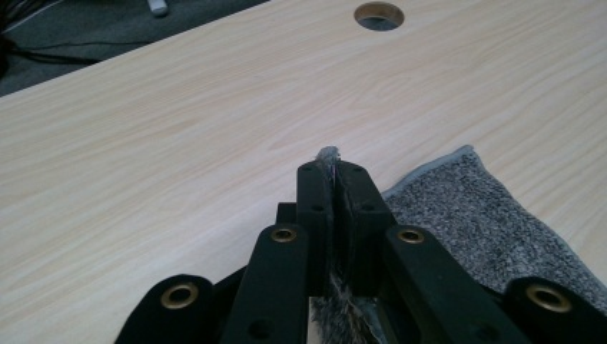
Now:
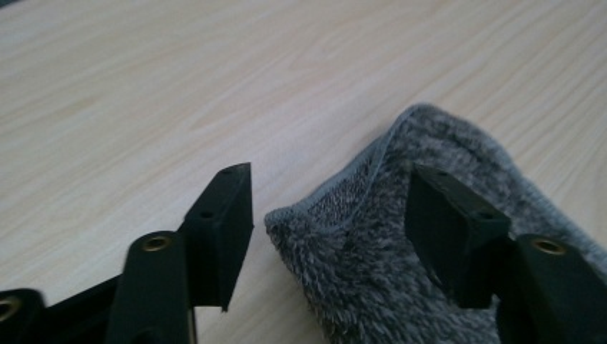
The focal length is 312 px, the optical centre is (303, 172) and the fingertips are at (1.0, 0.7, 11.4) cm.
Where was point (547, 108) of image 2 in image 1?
[575, 155]
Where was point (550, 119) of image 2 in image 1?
[577, 165]
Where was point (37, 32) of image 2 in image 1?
[156, 69]
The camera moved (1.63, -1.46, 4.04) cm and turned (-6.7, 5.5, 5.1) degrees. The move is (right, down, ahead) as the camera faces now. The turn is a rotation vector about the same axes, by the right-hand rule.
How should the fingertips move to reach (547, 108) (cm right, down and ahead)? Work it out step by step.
In image 1: (575, 155)
Lens distortion: small
Corrected for the turn = (575, 155) rotated by (6.7, -5.5, -5.1) degrees = (526, 99)
Shift in x = 526 − 547 = -21 px
Pixels from centre = 526 − 303 = 223 px
Depth = (focal length × move right − pixels from centre × move ahead) ÷ shift = (312 × 1.63 − 223 × 4.04) ÷ (-21) = (508.56 − 900.92) ÷ (-21) = -392.36 ÷ (-21) = 18.7 cm
Right of the camera ≈ 14.8 cm
Down from the camera ≈ -3.9 cm
From the fingertips = (right, down, depth) − fingertips = (14.8, -3.9, 18.7) − (1.0, 0.7, 11.4) = (13.8, -4.6, 7.3) cm
Between the fingers? no
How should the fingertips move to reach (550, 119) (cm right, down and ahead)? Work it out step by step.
In image 1: (577, 165)
Lens distortion: small
Corrected for the turn = (577, 165) rotated by (6.7, -5.5, -5.1) degrees = (528, 108)
Shift in x = 528 − 550 = -22 px
Pixels from centre = 528 − 303 = 225 px
Depth = (focal length × move right − pixels from centre × move ahead) ÷ shift = (312 × 1.63 − 225 × 4.04) ÷ (-22) = (508.56 − 909) ÷ (-22) = -400.44 ÷ (-22) = 18.2 cm
Right of the camera ≈ 14.6 cm
Down from the camera ≈ -3.1 cm
From the fingertips = (right, down, depth) − fingertips = (14.6, -3.1, 18.2) − (1.0, 0.7, 11.4) = (13.6, -3.8, 6.8) cm
Between the fingers? no
